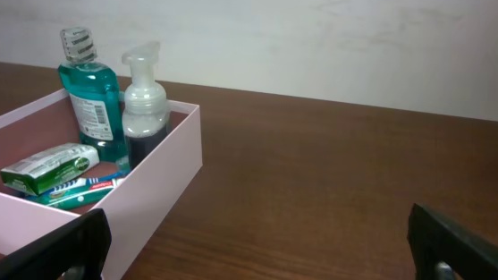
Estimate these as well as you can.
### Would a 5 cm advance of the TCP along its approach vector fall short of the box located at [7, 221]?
yes

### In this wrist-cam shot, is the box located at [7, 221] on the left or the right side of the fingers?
left

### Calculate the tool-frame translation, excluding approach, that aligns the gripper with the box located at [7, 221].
left 19.4 cm, down 9.9 cm

